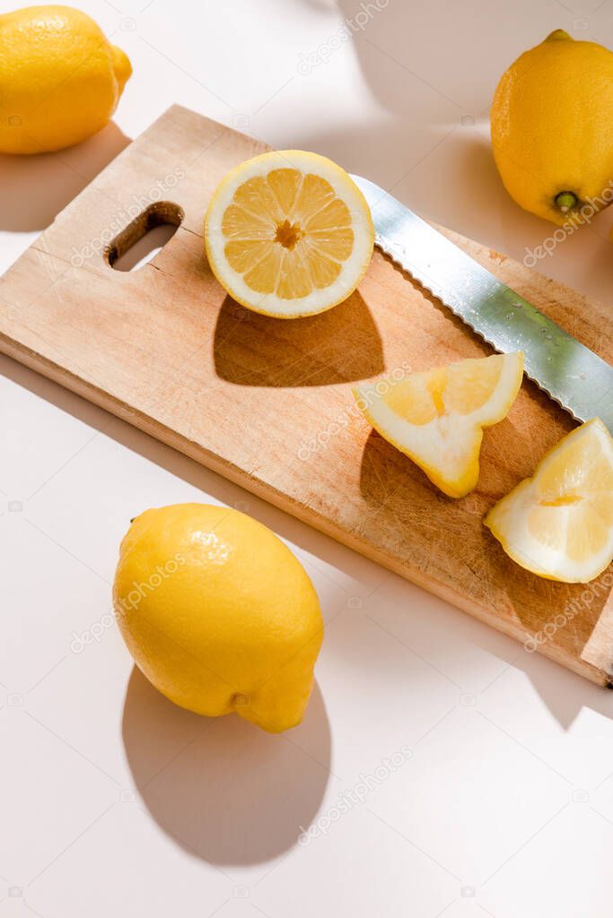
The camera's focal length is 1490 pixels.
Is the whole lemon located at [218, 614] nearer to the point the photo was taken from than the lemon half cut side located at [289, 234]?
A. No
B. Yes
B
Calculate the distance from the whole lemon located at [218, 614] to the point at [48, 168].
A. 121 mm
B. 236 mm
B
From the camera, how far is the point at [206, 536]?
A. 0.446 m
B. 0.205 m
A
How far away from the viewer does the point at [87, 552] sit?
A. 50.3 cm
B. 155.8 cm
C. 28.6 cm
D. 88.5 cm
A
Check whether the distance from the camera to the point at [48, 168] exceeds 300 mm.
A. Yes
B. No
A
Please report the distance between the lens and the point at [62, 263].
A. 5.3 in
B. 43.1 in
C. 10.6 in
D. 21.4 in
D
